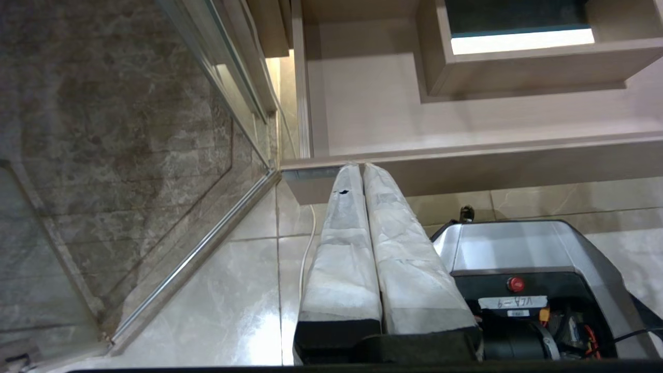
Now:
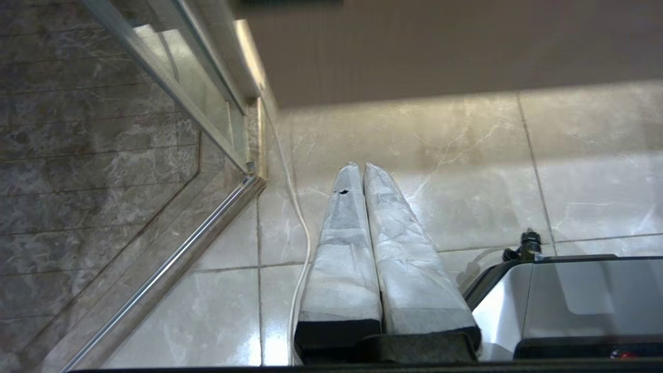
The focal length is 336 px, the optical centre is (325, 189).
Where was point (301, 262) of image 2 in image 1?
[309, 233]
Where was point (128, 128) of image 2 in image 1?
[177, 133]
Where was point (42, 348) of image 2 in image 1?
[120, 295]
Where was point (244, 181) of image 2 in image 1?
[267, 173]
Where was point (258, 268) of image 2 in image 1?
[276, 238]
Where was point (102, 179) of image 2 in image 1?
[159, 172]
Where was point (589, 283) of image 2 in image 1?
[502, 239]
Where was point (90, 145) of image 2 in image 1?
[148, 146]
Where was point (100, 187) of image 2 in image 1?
[157, 177]
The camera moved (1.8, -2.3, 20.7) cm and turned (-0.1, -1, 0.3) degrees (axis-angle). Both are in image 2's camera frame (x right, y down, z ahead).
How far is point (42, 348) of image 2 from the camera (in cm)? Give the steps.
Match in image 1: (120, 295)
Lens distortion: small
With the camera's turn undone = (120, 295) rotated by (0.1, 1, -0.3) degrees = (129, 294)
Shift in x = 129 - 42 = 87 px
Pixels from centre = 129 - 325 = -196 px
Depth = (focal length × move right - pixels from centre × move ahead) / shift = (336 × 1.8 - (-196) × 20.7) / 87 = (604.8 - (-4057.2)) / 87 = 4662 / 87 = 53.6 cm
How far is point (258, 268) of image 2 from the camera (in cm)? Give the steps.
Match in image 1: (276, 238)
Lens distortion: small
With the camera's turn undone = (276, 238) rotated by (0.1, 1, -0.3) degrees = (282, 238)
Shift in y = 238 - 268 = -30 px
Pixels from centre = 238 - 189 = 49 px
Depth = (focal length × move down - pixels from centre × move ahead) / shift = (336 × (-2.3) - 49 × 20.7) / (-30) = (-772.8 - 1014.3) / (-30) = -1787.1 / (-30) = 59.6 cm
